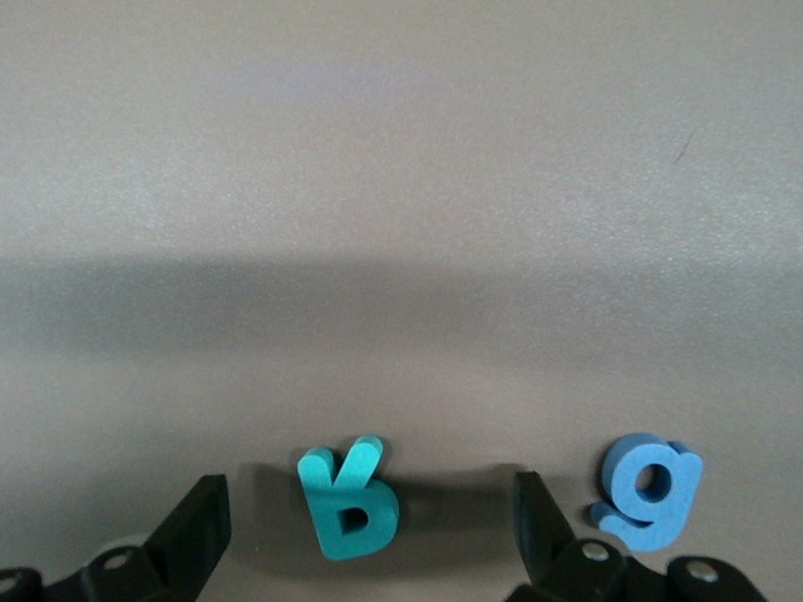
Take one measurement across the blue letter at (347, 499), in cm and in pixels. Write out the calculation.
Actual size ~ 2.5 cm
Edge pixels: (311, 509), (389, 488)
Size in the image = sqrt((389 - 311)**2 + (509 - 488)**2) = 81 px
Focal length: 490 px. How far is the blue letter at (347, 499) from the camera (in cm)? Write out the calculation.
Depth = focal length * actual size / size in the image = 490 * 2.5 / 81 = 15.1 cm
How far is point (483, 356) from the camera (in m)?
0.147
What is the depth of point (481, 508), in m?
0.151
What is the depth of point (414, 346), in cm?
14.9
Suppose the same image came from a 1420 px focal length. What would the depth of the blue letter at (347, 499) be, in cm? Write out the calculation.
Depth = focal length * actual size / size in the image = 1420 * 2.5 / 81 = 43.8 cm
